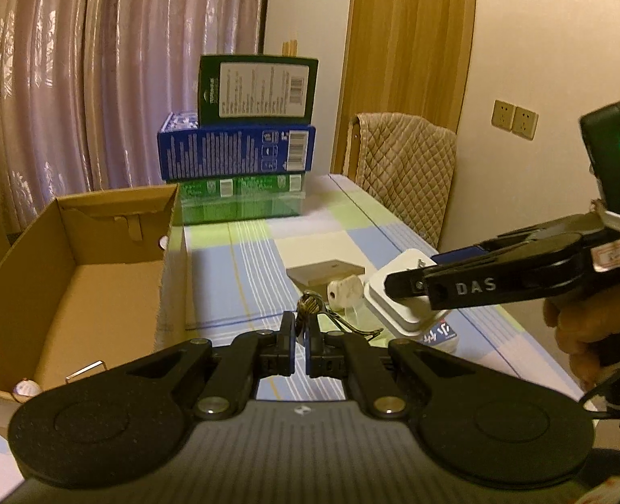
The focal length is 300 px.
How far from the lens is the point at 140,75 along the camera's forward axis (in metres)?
1.07

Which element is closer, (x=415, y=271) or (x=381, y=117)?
(x=415, y=271)

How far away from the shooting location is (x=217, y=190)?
516 mm

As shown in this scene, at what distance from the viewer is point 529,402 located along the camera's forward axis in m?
0.05

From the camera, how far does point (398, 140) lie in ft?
2.59

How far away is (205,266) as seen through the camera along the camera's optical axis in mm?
450

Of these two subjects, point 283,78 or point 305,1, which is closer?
point 283,78

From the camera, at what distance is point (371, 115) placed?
731 mm

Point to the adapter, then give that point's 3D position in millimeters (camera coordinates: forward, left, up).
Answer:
(394,312), at (212, -62, -45)

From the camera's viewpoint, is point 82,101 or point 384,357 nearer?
point 384,357

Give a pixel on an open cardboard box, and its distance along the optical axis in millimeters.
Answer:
(88, 272), 387 millimeters

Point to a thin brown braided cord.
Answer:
(309, 305)

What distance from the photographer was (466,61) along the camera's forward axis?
0.78 meters

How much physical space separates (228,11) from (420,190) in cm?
120.4

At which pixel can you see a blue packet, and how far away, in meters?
(438, 336), 0.334 meters

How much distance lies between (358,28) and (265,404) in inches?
32.64

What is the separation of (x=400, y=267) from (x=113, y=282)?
15.72 inches

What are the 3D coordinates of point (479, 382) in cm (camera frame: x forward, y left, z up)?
(6.3, -4.3, -3.3)

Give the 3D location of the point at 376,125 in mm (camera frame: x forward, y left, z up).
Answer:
(737, -178, 335)

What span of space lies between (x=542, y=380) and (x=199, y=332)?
18.51 inches

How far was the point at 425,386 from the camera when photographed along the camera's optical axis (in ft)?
0.22
